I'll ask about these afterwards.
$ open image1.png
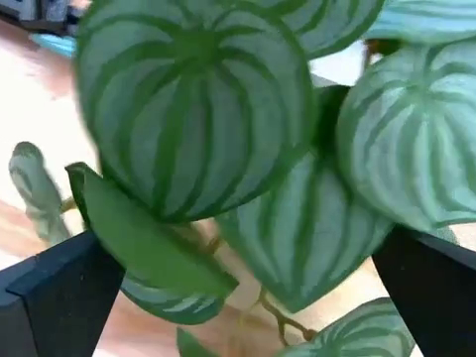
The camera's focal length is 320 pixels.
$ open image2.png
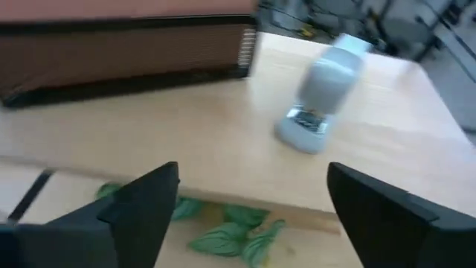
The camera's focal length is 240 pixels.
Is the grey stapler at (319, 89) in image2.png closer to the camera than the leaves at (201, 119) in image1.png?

No.

